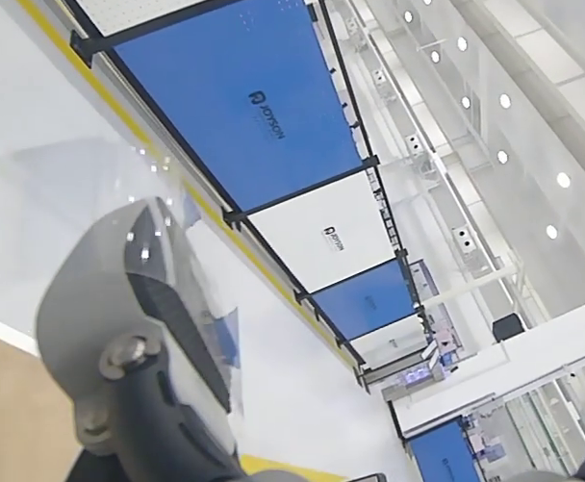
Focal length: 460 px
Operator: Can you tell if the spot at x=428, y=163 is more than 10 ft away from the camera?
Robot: yes
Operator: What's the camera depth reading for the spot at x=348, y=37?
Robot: 31.6 ft
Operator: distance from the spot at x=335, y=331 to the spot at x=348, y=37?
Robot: 22.6 ft
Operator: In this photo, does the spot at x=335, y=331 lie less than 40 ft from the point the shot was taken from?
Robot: yes
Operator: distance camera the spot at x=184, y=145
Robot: 9.5 ft
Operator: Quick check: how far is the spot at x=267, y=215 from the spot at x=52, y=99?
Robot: 5.8 ft
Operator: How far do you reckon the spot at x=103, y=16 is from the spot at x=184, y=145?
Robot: 2.7 ft
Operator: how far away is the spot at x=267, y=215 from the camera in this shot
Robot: 11.7 ft
